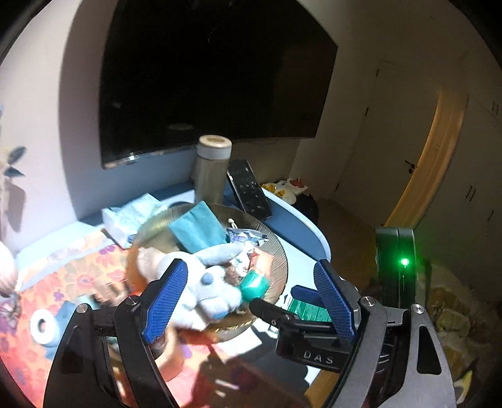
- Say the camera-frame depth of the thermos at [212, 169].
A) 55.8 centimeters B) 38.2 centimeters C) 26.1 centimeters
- B
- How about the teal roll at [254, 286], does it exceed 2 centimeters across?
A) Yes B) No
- A
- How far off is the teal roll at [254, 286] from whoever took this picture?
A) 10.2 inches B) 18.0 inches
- A
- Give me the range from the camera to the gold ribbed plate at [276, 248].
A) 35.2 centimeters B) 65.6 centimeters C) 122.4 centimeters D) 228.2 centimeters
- A
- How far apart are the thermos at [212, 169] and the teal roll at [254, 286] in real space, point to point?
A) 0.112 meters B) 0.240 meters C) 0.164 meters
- B
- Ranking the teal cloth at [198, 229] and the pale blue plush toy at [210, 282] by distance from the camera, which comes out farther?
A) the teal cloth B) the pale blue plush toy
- A
